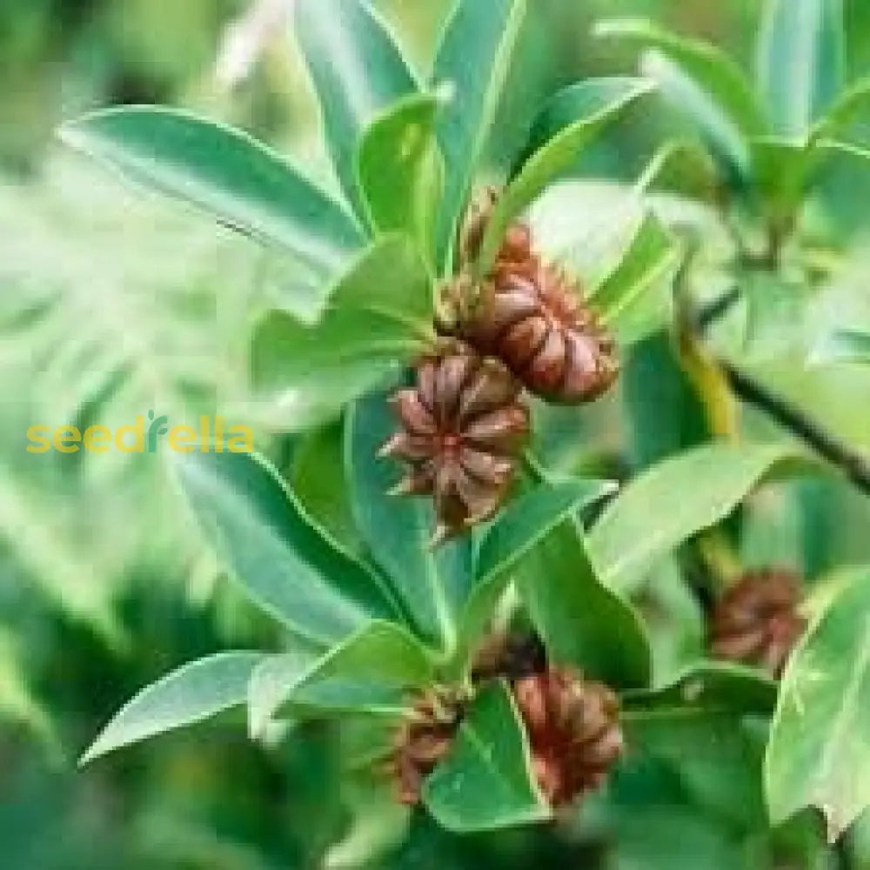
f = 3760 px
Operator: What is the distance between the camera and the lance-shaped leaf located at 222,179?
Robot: Its depth is about 554 mm.
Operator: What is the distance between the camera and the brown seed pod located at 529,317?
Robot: Its depth is about 543 mm.
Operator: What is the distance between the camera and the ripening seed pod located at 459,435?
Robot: Its depth is about 546 mm.
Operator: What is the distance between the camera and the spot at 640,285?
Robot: Its depth is about 574 mm.
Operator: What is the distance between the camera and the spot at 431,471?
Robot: Its depth is about 549 mm.
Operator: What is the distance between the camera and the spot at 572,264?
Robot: Its depth is about 582 mm.
